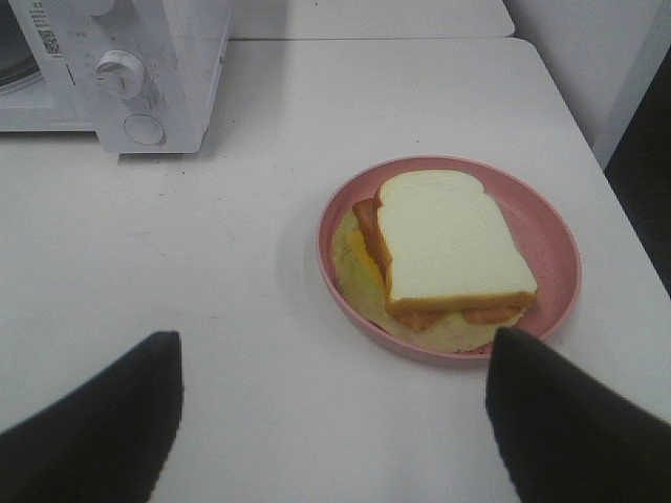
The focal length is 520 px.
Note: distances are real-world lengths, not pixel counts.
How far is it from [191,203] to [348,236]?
0.160 meters

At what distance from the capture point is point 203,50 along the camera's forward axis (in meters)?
0.532

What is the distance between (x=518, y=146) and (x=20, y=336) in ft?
1.601

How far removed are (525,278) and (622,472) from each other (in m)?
0.325

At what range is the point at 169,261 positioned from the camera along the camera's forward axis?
1.477ft

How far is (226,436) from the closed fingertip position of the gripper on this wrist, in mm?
265

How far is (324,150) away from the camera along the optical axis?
547 millimetres

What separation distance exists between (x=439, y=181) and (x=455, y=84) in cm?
23.2

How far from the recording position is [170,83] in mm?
458

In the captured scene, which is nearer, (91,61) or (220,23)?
(91,61)

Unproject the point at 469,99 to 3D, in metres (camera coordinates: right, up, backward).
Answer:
(0.155, 0.153, -0.608)

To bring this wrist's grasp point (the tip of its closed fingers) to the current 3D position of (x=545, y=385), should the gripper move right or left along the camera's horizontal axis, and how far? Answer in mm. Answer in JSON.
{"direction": "right", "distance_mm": 37}

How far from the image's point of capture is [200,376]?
0.381 metres

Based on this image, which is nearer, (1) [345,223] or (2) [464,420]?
(2) [464,420]

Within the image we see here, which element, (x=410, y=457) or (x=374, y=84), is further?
(x=374, y=84)

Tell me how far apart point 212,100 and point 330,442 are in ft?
1.247

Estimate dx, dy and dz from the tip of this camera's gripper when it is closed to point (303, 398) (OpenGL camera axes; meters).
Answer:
(-0.022, -0.087, -0.249)

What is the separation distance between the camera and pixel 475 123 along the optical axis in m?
0.578

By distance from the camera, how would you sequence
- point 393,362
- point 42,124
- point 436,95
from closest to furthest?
point 393,362 < point 42,124 < point 436,95

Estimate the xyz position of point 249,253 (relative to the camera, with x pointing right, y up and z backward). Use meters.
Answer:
(-0.075, -0.019, -0.456)

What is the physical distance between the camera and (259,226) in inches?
18.73

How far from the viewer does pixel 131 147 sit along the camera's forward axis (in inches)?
20.13

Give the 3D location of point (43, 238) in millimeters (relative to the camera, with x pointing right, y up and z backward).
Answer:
(-258, -6, -467)

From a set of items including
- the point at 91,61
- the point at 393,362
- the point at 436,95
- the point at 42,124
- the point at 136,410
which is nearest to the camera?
the point at 136,410

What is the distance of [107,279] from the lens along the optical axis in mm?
438

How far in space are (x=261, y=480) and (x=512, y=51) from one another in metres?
0.584

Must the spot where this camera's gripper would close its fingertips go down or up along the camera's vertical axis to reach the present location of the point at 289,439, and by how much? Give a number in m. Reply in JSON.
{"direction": "down", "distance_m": 0.108}
